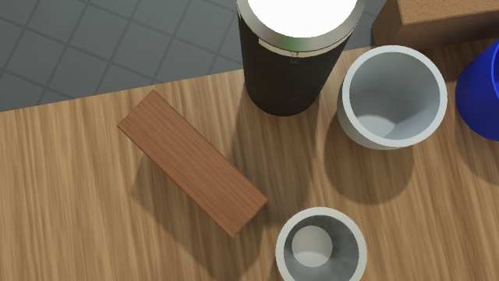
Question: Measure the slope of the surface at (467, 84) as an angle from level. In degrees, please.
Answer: ~86 deg

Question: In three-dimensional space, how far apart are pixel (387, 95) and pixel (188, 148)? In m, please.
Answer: ~0.145 metres

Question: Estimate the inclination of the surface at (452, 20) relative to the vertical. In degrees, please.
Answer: ~1 deg

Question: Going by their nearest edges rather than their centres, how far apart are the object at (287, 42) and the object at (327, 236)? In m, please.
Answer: ~0.062 metres

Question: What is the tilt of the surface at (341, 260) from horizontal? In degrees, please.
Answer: ~77 deg

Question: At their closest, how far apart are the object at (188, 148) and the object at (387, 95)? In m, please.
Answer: ~0.062 metres

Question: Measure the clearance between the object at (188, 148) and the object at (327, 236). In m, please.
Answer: ~0.016 metres

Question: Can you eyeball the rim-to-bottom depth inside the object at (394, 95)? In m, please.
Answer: ~0.051 metres

